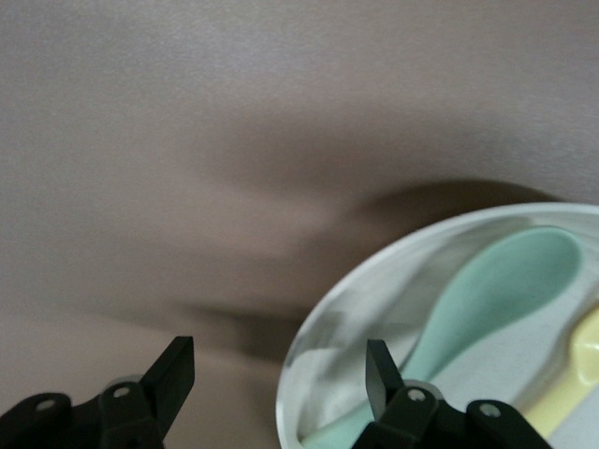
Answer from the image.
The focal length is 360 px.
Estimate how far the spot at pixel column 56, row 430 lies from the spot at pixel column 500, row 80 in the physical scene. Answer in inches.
7.2 in.
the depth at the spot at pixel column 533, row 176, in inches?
5.7 in.
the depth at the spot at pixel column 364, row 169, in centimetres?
14.7 cm.
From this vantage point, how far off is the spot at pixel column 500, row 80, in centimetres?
13.4 cm.
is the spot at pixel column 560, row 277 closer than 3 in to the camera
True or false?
False.
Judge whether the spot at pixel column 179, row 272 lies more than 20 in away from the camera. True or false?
False.
